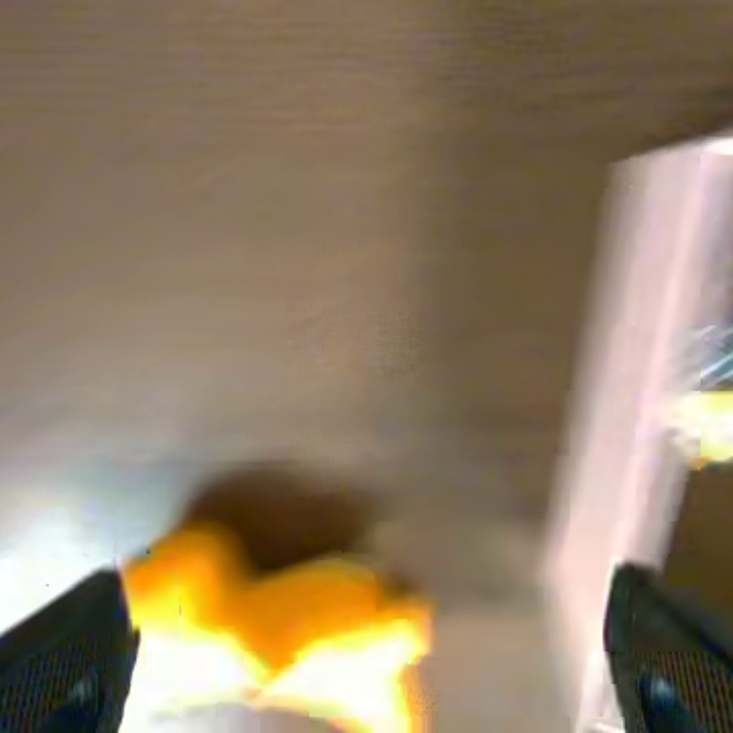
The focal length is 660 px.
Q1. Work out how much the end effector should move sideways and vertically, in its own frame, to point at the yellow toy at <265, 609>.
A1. left: 4.9cm, down: 15.3cm

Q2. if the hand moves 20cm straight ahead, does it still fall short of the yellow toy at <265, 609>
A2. no

